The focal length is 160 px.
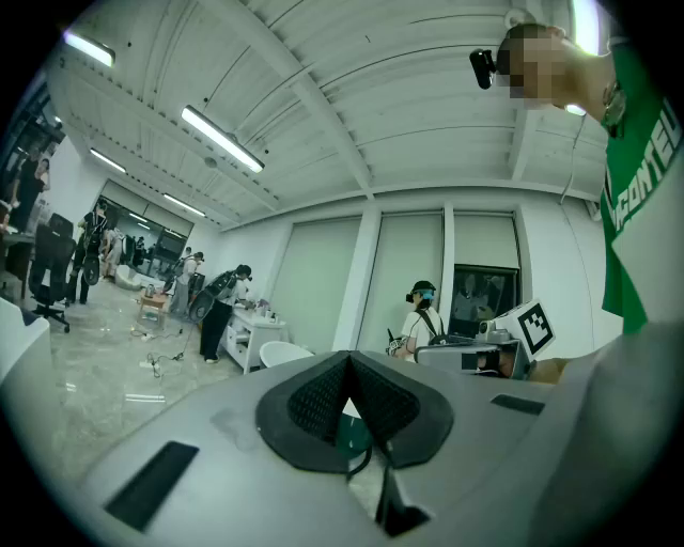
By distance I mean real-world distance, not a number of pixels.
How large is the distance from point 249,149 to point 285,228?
1.498m

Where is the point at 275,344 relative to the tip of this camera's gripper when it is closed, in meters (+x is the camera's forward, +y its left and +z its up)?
(1.458, 0.752, -0.710)

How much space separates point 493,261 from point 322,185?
8.082 feet

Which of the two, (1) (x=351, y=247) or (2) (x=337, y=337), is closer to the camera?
(2) (x=337, y=337)

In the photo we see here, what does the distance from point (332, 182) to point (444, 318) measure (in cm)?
225.4

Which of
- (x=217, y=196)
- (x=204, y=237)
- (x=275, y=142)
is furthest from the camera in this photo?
(x=204, y=237)

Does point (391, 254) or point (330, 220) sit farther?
point (330, 220)

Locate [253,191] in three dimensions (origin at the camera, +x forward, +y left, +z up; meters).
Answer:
(2.482, 1.623, 1.463)

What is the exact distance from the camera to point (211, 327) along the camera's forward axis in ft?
5.780

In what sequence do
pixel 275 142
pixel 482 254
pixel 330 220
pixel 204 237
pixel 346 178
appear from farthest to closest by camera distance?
pixel 204 237
pixel 330 220
pixel 346 178
pixel 275 142
pixel 482 254

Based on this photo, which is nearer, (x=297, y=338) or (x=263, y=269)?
(x=297, y=338)

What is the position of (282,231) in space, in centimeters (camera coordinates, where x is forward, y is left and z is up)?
(294.0, 119.4, 81.3)

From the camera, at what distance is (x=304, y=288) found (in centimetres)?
244.2

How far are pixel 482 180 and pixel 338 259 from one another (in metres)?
2.020

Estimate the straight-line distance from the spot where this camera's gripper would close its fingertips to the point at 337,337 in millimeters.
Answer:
1773

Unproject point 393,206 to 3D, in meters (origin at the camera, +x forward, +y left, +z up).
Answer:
(1.966, -0.639, 0.871)

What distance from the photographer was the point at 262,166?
164.6cm

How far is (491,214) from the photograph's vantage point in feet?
4.627

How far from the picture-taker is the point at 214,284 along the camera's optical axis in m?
1.919

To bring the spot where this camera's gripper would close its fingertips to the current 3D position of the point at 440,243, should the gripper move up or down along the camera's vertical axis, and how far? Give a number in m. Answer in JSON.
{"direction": "up", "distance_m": 0.401}

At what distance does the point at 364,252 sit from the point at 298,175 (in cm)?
157.5

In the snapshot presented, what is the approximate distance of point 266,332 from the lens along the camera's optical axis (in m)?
1.928

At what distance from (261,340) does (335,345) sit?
0.981 metres

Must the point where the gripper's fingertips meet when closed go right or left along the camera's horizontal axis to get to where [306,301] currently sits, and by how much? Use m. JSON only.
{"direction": "left", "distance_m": 0.581}

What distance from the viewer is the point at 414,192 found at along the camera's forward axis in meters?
1.790

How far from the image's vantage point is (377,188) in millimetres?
1881

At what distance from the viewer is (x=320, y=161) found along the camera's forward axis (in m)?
1.857
